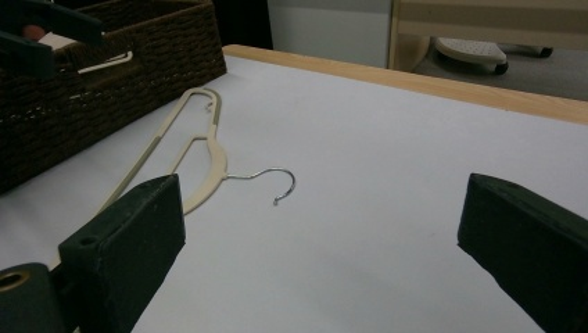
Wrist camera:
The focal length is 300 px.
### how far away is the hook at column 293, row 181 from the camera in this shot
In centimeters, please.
31.4 centimeters.

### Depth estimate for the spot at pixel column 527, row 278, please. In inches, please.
2.8 inches.

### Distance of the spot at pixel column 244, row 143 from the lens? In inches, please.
14.8 inches.

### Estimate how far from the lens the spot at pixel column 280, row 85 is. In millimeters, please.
486 millimeters.

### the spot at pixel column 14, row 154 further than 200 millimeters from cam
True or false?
True.

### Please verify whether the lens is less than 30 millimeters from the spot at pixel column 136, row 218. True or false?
False.

